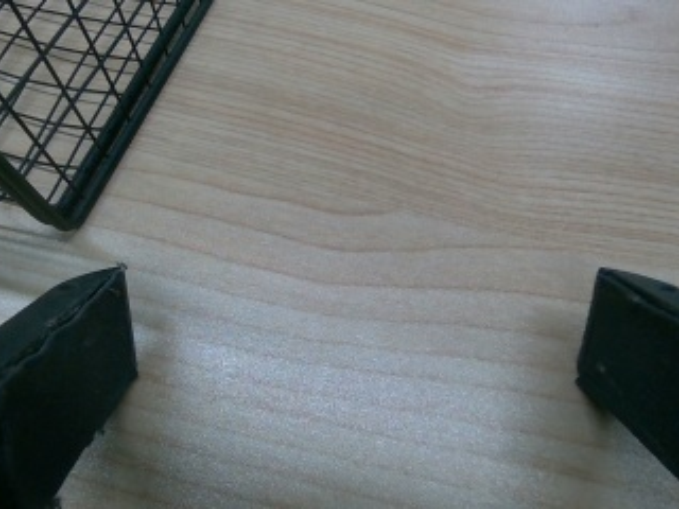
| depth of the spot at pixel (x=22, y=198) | 4 inches. |
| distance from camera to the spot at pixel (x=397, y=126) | 5 inches. |
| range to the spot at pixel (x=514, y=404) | 4 inches. |
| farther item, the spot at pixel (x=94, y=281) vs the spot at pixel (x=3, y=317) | The spot at pixel (x=3, y=317). |
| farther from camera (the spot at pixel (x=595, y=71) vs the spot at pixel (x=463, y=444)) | The spot at pixel (x=595, y=71). |
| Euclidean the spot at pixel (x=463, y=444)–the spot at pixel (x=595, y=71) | 5 inches. |
